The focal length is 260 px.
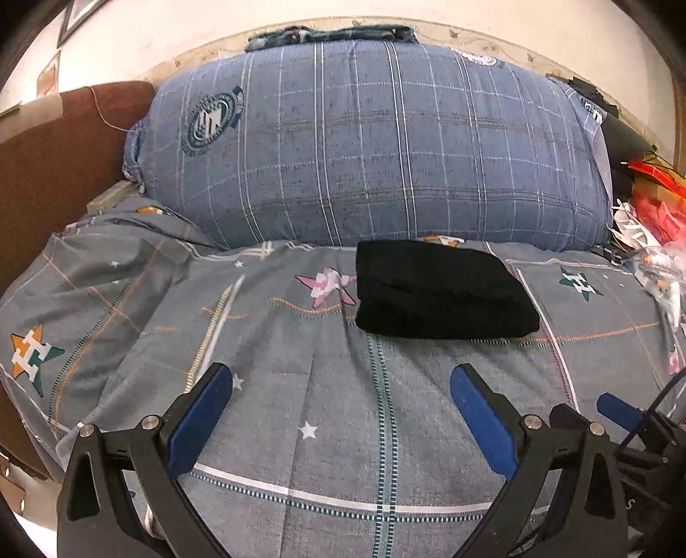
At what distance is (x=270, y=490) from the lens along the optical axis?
16.6cm

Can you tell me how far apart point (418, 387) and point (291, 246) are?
361 millimetres

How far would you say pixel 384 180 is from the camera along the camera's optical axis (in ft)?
1.528

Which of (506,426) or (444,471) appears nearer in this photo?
(506,426)

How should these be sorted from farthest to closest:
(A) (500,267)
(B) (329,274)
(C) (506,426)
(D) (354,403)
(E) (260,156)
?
1. (E) (260,156)
2. (B) (329,274)
3. (A) (500,267)
4. (D) (354,403)
5. (C) (506,426)

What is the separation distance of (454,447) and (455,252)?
0.766 feet

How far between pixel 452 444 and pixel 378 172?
0.450 metres

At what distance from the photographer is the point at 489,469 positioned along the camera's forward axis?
16.3 cm

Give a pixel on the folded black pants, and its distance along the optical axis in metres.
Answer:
(437, 292), 0.246 metres

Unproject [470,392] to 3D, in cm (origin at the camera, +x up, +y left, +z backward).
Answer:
(-4.2, -5.1, -9.2)

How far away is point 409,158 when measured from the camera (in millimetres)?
450

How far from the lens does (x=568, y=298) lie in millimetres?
309

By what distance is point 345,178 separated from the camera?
1.535 feet

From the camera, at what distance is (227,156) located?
17.91 inches

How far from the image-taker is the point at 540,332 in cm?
26.8

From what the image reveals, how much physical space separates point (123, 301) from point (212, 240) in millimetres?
257

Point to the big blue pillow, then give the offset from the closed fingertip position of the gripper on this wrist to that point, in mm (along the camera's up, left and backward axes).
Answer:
[377, 146], offset (302, -67, -316)

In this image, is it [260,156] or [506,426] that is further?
[260,156]

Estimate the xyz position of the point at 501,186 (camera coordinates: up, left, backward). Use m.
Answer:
(0.210, -0.332, -0.449)

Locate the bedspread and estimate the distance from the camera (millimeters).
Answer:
(335, 429), 208 millimeters
